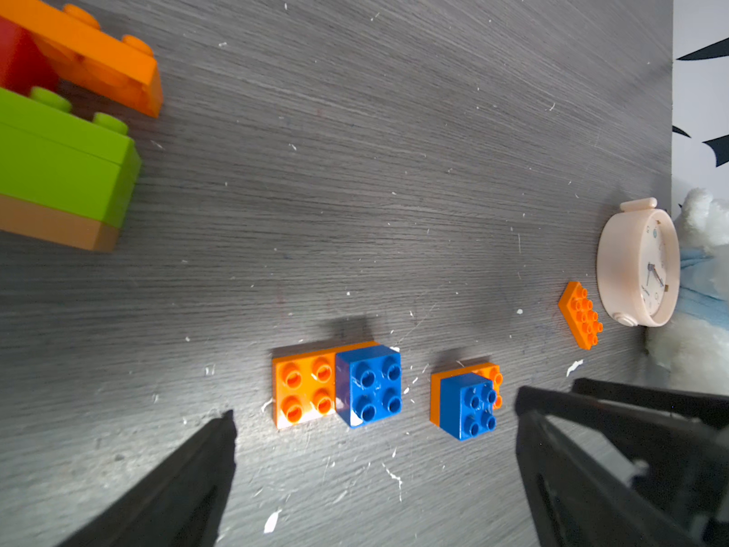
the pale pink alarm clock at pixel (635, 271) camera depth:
30.8 centimeters
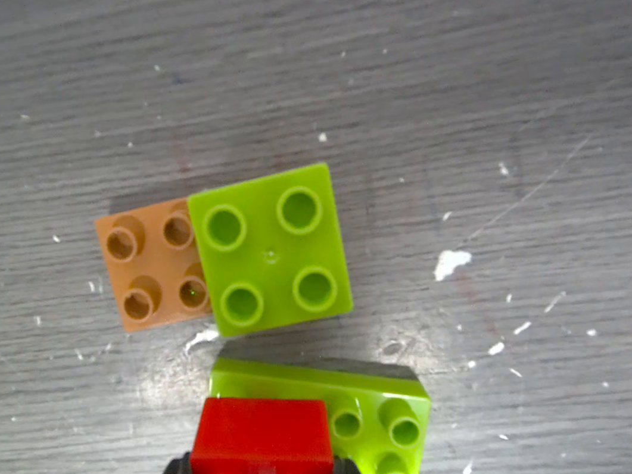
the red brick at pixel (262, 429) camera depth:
9.3 centimeters
